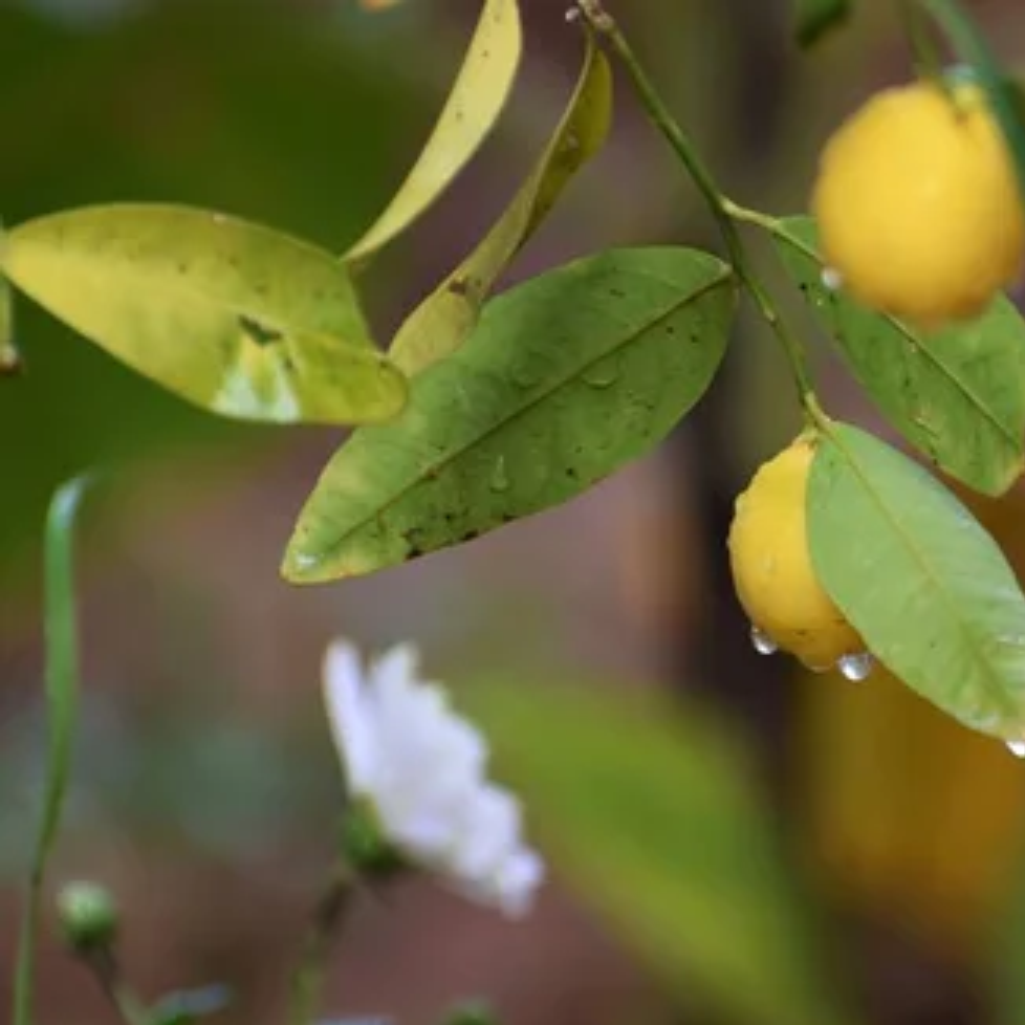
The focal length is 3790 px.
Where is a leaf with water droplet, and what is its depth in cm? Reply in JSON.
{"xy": [517, 422], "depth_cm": 45.1}
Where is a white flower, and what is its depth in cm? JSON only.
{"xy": [429, 778], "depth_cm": 56.2}
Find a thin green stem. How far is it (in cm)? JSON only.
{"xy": [315, 963], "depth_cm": 55.7}
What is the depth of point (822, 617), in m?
0.439
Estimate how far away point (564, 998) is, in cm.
160.0
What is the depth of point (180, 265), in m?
0.429
